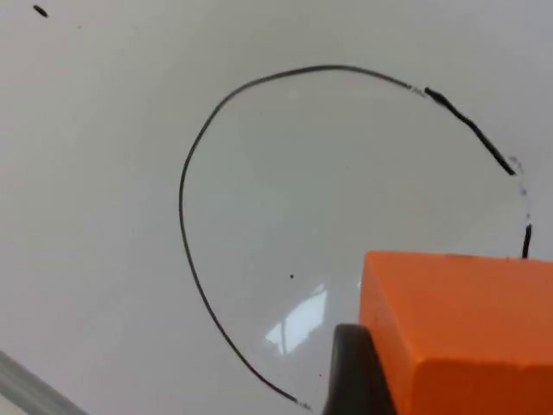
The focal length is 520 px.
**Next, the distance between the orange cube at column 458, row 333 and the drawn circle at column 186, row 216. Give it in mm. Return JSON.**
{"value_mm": 137}

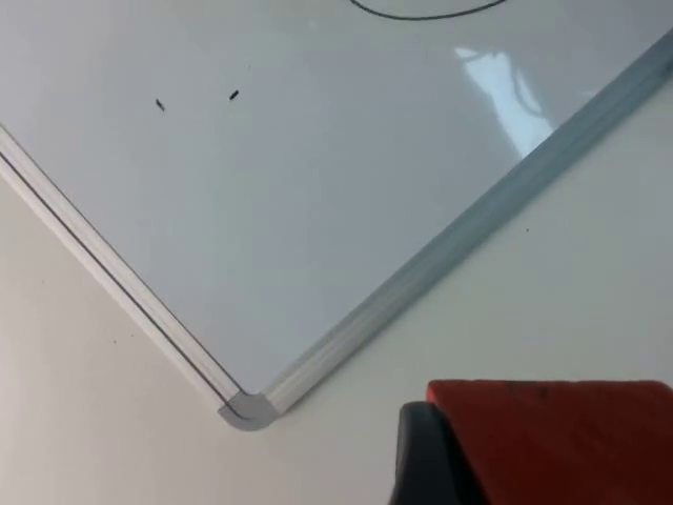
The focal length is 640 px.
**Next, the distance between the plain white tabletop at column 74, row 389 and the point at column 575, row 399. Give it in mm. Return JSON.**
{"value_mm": 305}

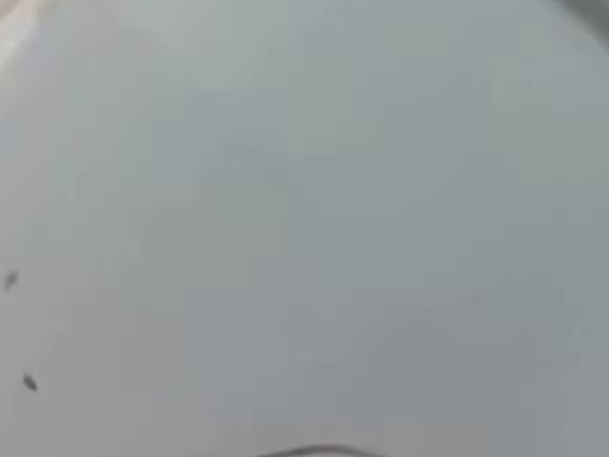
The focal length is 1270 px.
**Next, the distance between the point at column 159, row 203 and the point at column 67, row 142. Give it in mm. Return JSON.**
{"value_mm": 42}

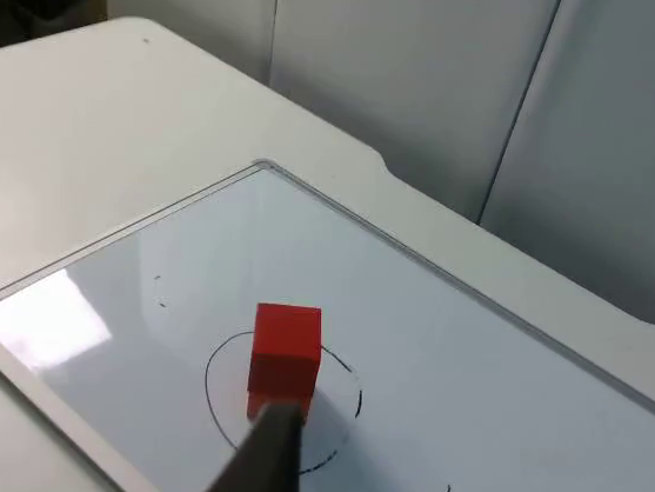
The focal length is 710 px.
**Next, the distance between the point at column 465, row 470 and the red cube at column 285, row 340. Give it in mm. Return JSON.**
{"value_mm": 189}

